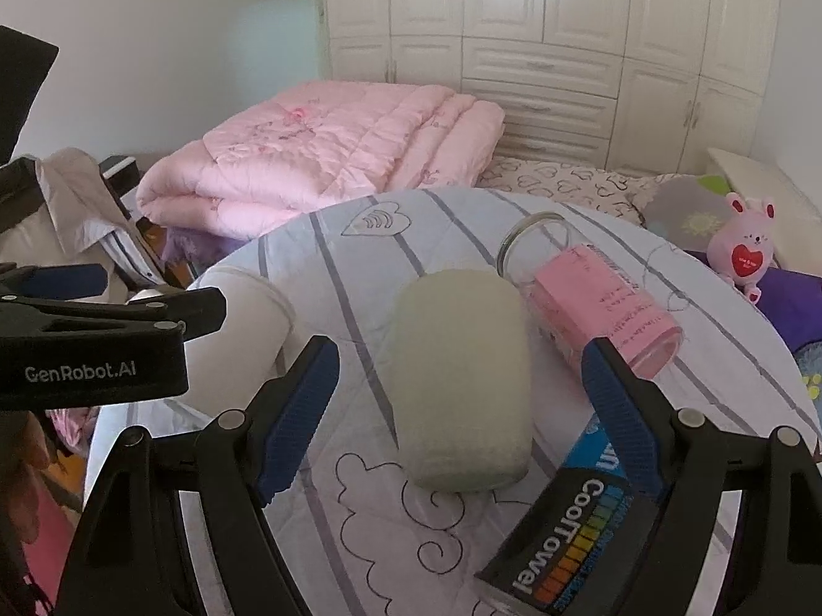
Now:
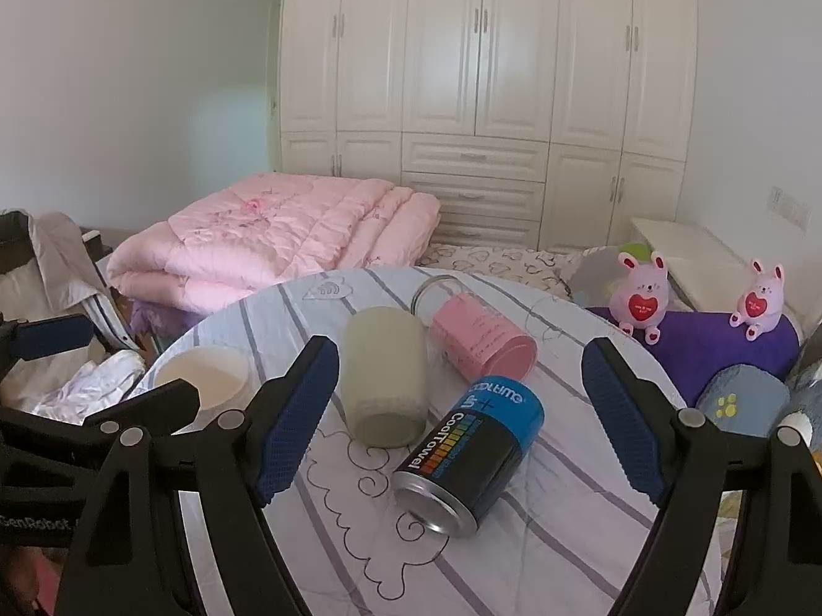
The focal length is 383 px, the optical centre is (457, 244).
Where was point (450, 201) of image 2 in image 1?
[515, 112]
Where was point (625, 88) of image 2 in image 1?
[706, 7]
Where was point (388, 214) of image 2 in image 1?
[448, 122]
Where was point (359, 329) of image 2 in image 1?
[430, 307]
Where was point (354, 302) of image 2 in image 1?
[414, 241]
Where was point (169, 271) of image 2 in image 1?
[200, 193]
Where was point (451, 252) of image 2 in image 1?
[516, 166]
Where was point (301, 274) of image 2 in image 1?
[346, 193]
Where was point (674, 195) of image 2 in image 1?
[750, 129]
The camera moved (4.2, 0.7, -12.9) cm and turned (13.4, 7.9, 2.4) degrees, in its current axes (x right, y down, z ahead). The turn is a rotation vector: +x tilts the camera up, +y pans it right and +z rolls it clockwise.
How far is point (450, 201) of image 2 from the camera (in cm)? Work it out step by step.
Same point in image 1: (515, 112)
Lens distortion: small
Corrected for the turn = (515, 112) rotated by (-13.4, -7.9, -2.4) degrees = (457, 206)
Parallax in x = 457 - 450 = 7 px, too small to triangulate
Depth ≈ 205.8 cm
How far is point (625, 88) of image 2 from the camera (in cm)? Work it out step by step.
Same point in image 1: (706, 7)
Lens distortion: too large to triangulate
Depth ≈ 171.3 cm
